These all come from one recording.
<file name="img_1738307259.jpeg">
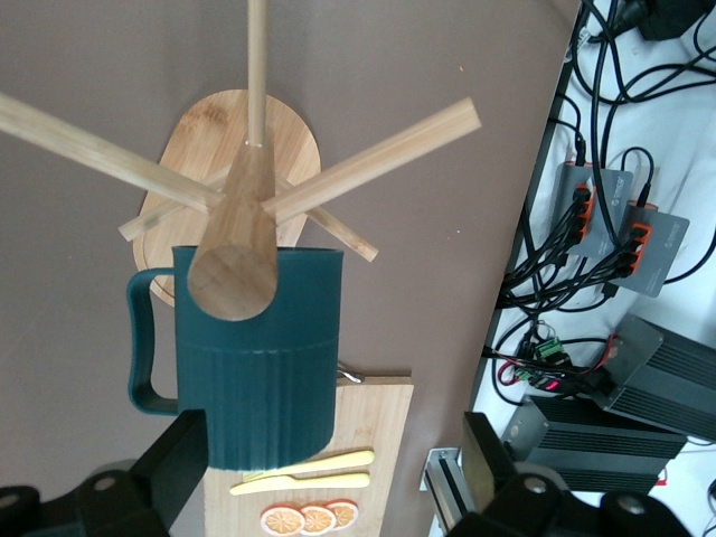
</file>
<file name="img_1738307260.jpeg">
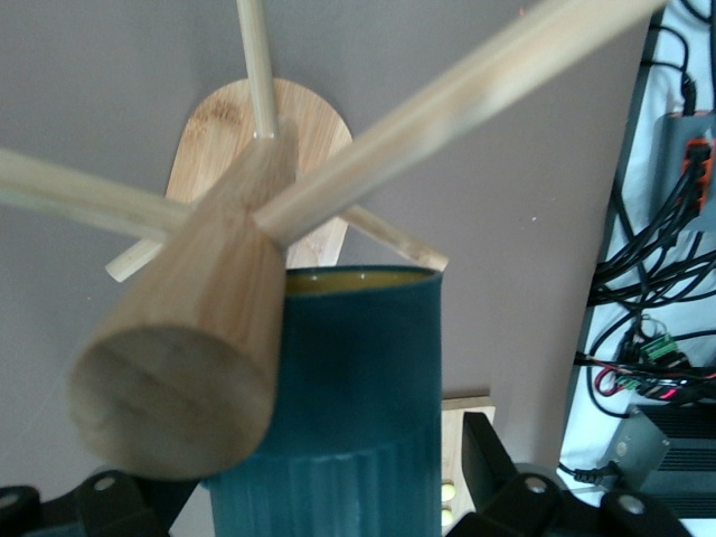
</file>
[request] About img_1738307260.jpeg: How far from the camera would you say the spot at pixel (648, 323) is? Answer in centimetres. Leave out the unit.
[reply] 43.6
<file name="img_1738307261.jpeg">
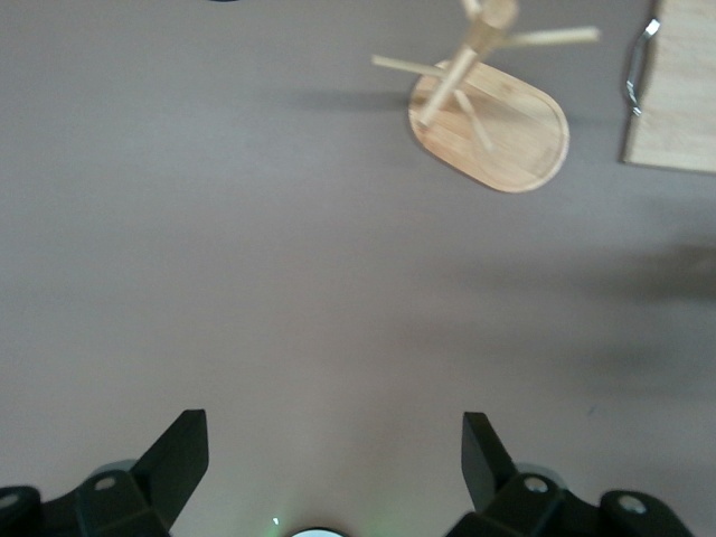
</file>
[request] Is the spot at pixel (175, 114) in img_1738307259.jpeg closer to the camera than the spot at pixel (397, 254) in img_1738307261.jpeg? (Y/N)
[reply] Y.
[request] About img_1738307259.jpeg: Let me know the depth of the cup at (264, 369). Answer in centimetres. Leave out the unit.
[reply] 16.1
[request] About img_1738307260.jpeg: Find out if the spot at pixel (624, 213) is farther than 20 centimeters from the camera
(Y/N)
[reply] Y.
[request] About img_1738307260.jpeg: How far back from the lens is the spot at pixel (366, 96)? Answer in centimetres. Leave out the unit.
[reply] 31.1
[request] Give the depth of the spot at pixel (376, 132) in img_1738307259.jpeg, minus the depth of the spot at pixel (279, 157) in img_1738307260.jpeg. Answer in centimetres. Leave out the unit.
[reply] 23.6
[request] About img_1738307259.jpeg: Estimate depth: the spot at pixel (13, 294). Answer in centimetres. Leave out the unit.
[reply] 39.6
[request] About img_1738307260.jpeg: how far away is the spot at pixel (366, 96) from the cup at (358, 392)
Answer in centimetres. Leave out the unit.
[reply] 26.5
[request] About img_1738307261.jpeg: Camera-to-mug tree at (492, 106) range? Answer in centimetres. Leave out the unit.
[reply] 56.7
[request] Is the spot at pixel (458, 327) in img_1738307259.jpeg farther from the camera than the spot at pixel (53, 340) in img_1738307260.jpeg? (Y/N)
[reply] Y.
